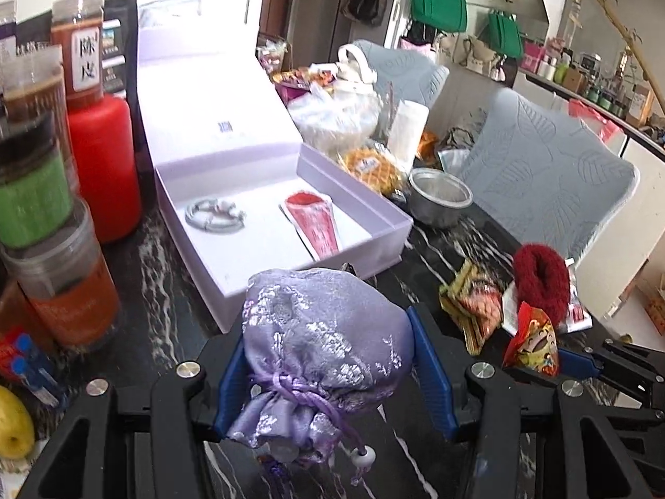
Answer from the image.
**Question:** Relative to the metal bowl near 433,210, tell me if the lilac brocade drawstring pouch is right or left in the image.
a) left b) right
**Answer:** a

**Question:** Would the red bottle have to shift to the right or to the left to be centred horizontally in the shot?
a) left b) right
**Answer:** b

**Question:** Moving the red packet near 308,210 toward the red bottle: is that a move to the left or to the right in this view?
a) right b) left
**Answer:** b

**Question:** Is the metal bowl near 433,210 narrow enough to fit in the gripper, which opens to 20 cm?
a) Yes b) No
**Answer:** a

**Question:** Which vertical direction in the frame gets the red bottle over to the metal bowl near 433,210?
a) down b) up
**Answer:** a

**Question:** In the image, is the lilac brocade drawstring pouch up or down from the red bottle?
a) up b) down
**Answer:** b

